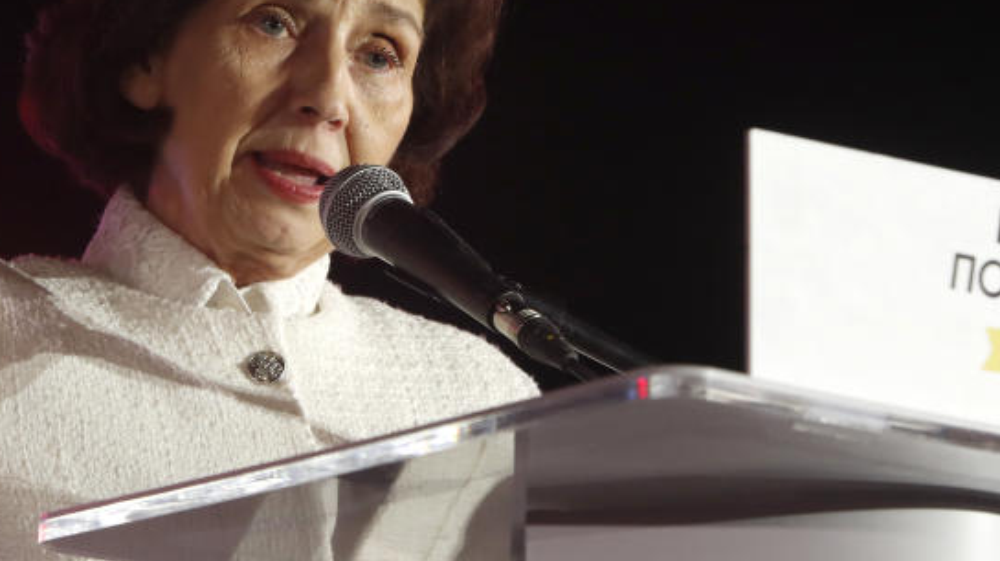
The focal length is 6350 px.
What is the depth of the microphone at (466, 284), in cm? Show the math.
Edges: (345, 168), (582, 380)
True span parallel to the image plane ≈ 18.1 cm
Apparent span = √((582 - 345)² + (380 - 168)²) = 318 px
Depth = focal length × true span / apparent span = 6350 × 18.1 / 318 = 361.4 cm
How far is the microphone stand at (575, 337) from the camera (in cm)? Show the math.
Edges: (383, 264), (599, 378)
True span parallel to the image plane ≈ 13.5 cm
Apparent span = √((599 - 383)² + (378 - 264)²) = 244 px
Depth = focal length × true span / apparent span = 6350 × 13.5 / 244 = 351.3 cm
